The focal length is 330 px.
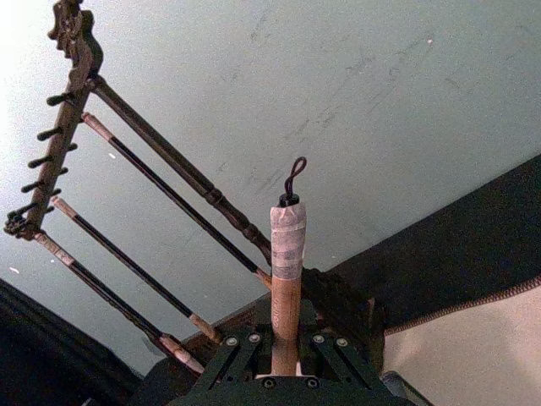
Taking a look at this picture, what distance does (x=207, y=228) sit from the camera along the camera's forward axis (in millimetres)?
267

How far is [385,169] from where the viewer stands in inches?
15.39

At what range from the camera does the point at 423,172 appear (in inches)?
14.84

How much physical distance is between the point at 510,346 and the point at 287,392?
0.194 metres

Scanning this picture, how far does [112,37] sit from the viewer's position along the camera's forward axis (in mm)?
414

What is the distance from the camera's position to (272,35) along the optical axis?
0.350 m

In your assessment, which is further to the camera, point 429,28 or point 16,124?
point 16,124

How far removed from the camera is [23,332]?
3.007 feet

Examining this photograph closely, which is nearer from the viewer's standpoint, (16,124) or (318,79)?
(318,79)

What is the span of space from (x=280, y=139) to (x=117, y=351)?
35.18 inches

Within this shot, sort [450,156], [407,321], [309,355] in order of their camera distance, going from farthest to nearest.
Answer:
[450,156] > [407,321] > [309,355]

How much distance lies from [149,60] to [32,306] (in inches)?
35.19

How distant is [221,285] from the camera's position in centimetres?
62.2

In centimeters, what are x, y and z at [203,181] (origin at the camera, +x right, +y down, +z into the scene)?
(-5.1, -1.7, 25.9)

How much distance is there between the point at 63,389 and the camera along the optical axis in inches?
36.06

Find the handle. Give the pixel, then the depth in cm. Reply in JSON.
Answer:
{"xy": [287, 245], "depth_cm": 12.5}

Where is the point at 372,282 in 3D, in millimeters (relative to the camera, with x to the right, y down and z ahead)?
(120, 92, 385)

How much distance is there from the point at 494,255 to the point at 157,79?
0.416 metres
